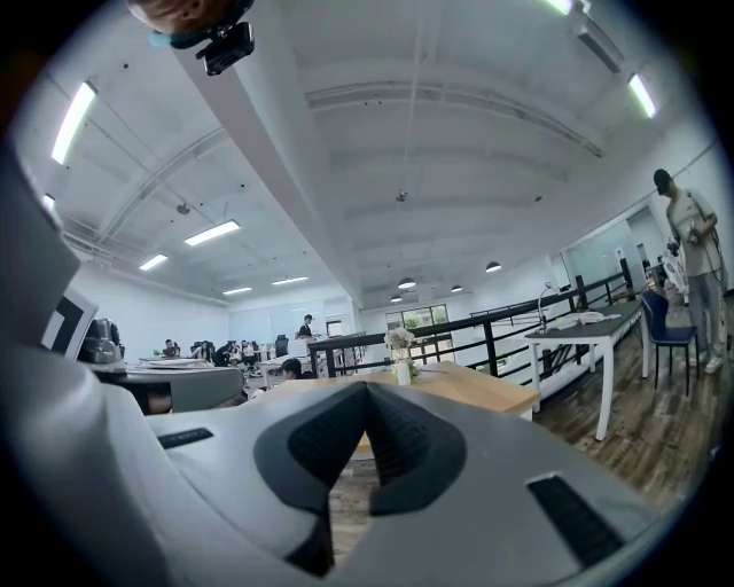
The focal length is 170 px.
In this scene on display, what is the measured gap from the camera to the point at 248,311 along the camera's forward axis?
5698mm

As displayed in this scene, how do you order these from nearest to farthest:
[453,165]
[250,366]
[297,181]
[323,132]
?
1. [297,181]
2. [323,132]
3. [453,165]
4. [250,366]

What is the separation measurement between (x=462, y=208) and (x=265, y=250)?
5474 mm

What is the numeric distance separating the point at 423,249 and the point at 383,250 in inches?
56.90

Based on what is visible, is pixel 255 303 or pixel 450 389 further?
pixel 255 303

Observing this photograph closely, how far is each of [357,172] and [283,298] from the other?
489.5 centimetres

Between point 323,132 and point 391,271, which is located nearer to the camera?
point 323,132

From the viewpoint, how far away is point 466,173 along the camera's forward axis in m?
2.755

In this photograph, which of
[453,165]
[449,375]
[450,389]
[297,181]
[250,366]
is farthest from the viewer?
[250,366]

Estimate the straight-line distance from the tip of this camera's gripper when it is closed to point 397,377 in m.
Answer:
0.952

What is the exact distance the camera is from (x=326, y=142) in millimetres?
1954

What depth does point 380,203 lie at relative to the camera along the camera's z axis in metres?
3.486

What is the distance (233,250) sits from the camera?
13.330 feet

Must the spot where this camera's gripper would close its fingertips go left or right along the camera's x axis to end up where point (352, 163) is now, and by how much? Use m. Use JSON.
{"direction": "left", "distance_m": 0.211}

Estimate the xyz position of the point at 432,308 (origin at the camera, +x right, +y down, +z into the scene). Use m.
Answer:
(2.501, 0.648, 6.236)

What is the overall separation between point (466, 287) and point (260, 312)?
7.937 metres

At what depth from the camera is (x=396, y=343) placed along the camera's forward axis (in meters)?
0.874

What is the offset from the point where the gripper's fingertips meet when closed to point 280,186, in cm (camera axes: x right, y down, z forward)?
(-62.8, -83.5, 98.2)

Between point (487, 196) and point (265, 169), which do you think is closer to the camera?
point (265, 169)

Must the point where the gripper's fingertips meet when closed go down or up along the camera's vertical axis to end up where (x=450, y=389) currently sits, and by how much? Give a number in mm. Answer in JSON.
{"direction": "down", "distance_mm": 366}

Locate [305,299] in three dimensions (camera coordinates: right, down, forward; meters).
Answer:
(-2.133, 0.283, 5.888)

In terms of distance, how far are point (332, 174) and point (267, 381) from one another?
3323mm

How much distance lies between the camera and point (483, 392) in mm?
521

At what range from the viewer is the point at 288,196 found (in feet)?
3.966

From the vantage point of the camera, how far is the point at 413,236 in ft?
16.386

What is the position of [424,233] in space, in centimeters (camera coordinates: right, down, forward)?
(175.4, -175.3, 488.6)

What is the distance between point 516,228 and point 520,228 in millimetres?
147
